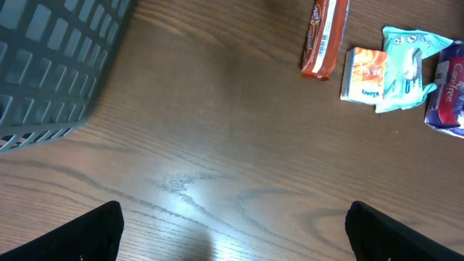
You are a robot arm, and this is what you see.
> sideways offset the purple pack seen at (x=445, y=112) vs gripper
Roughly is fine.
About 30 cm to the right.
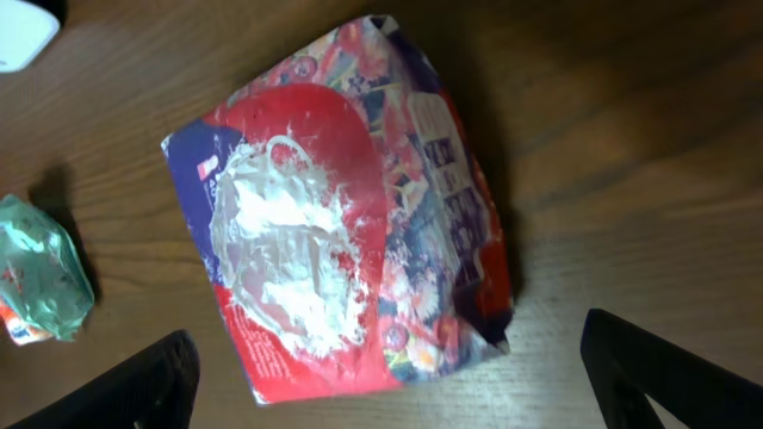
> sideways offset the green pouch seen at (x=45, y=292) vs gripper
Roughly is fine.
About 25 cm to the left.
